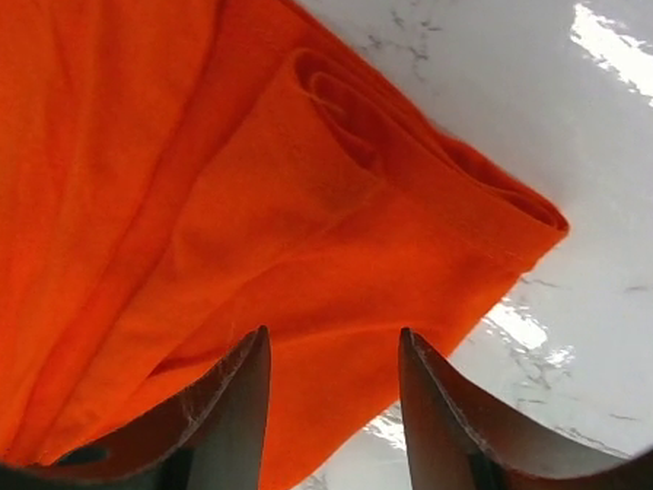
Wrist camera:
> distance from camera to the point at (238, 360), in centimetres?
12.0 centimetres
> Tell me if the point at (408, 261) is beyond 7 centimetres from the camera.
yes
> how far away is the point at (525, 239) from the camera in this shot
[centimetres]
15.4 centimetres
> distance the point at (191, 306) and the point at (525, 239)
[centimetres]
10.7 centimetres
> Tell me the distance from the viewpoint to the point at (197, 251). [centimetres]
18.0 centimetres
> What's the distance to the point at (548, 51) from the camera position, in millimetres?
147 millimetres
